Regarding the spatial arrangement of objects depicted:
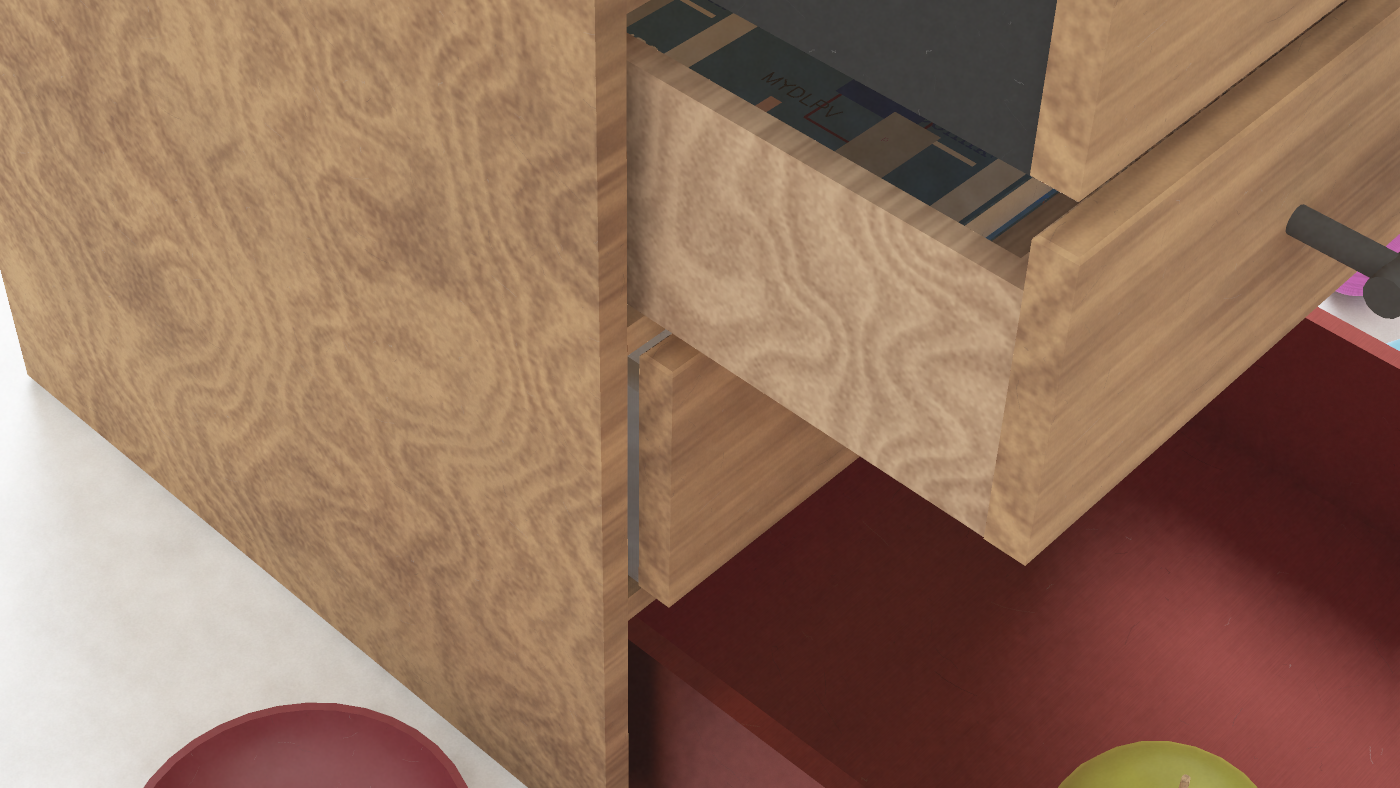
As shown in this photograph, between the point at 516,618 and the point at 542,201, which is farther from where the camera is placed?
the point at 516,618

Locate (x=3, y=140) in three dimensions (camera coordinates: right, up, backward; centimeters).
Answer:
(-23.8, 8.7, -76.7)

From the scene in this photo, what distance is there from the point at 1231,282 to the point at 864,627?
27.9cm

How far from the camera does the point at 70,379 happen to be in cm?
83.9

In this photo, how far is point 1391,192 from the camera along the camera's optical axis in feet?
1.891

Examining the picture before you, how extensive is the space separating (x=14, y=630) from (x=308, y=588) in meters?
0.103

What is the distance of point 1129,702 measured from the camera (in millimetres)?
749

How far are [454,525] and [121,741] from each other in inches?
6.26

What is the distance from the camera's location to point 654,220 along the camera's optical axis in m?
0.548

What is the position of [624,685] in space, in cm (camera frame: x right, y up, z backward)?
(-2.2, -8.7, -66.7)

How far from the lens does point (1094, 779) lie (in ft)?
2.131

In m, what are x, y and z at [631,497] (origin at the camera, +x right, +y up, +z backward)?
(-0.019, -0.029, -0.625)

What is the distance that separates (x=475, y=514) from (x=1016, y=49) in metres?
0.279

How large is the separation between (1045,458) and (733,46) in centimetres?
19.2

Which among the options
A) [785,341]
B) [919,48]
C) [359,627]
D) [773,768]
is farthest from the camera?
[359,627]

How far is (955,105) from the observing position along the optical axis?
45.3cm

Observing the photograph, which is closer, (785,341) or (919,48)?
(919,48)

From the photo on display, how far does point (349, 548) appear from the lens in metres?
0.737

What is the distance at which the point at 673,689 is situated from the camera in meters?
0.665

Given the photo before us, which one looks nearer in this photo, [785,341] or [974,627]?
[785,341]

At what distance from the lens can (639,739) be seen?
0.698m

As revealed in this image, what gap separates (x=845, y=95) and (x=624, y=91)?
0.113m

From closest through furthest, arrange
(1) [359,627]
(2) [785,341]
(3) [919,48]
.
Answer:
1. (3) [919,48]
2. (2) [785,341]
3. (1) [359,627]
